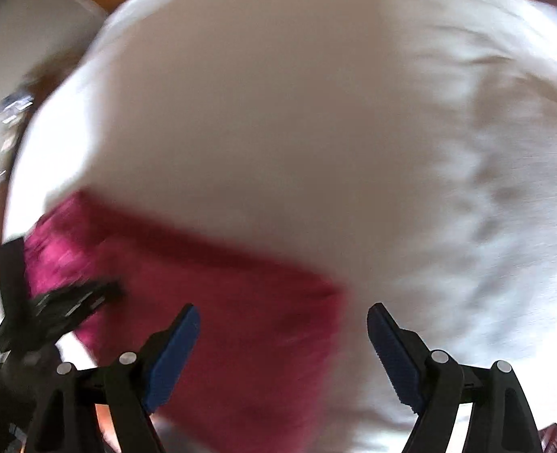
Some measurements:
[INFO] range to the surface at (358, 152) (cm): 21.6
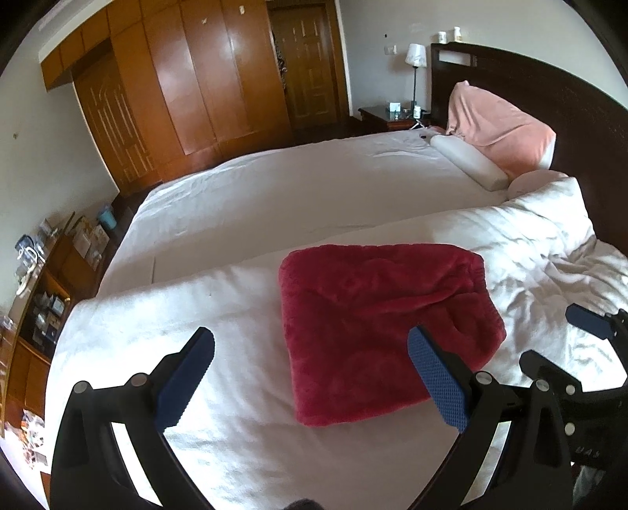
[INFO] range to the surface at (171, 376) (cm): 6.9
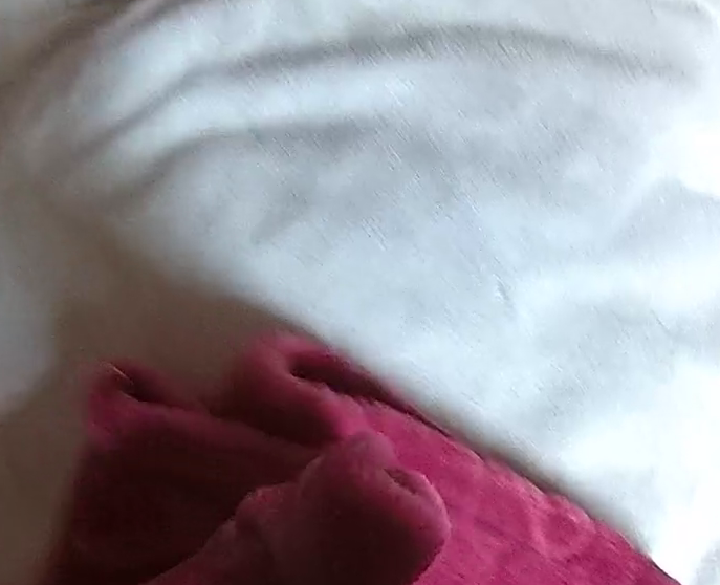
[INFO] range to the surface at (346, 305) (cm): 20.9
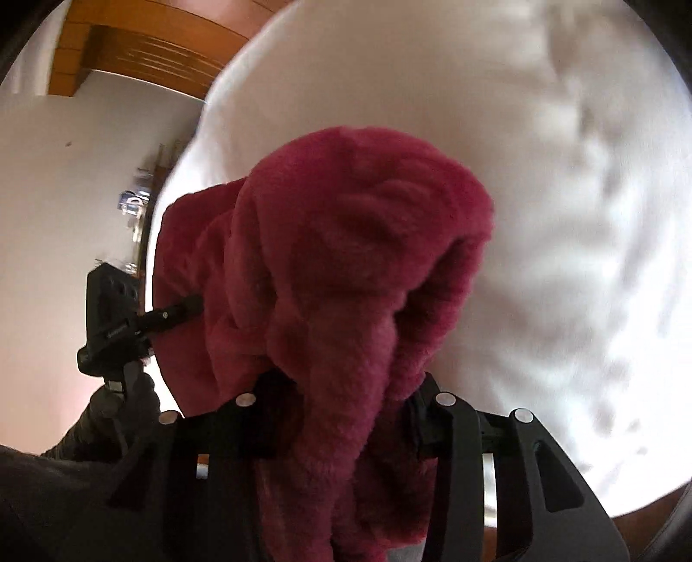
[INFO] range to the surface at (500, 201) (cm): 14.9
